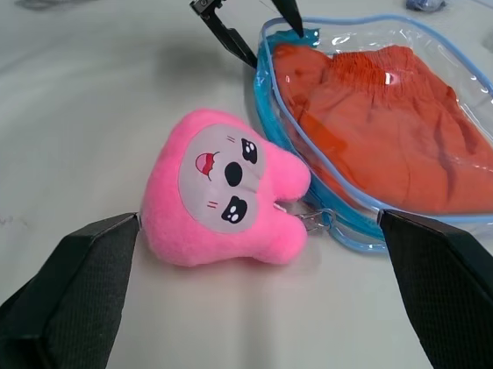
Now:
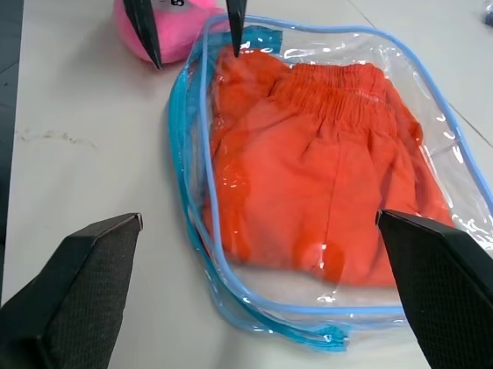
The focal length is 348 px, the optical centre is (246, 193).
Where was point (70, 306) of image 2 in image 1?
on the gripper
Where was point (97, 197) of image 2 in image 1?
hidden
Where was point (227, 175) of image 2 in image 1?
moved
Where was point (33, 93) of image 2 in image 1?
out of view
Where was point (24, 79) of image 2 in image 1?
out of view
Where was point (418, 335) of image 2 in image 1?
on the gripper
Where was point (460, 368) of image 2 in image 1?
on the gripper
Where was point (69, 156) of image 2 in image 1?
[5, 245]
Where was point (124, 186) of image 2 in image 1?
hidden
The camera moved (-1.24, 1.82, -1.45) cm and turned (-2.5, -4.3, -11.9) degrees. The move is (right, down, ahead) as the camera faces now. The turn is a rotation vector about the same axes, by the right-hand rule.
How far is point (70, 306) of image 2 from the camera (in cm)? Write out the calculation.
In image 1: it moves with the camera, so can't triangulate
Depth ≈ 6.0 cm
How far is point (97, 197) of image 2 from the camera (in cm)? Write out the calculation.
In image 1: hidden, so can't triangulate
Depth ≈ 21.6 cm
